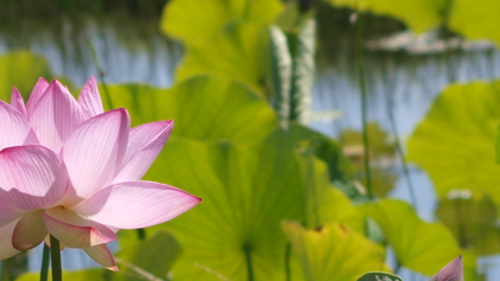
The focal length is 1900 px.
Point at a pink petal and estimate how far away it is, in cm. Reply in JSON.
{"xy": [136, 204], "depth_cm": 143.3}
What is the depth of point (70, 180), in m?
1.416
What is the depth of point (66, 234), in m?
1.420
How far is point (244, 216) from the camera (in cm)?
245.0
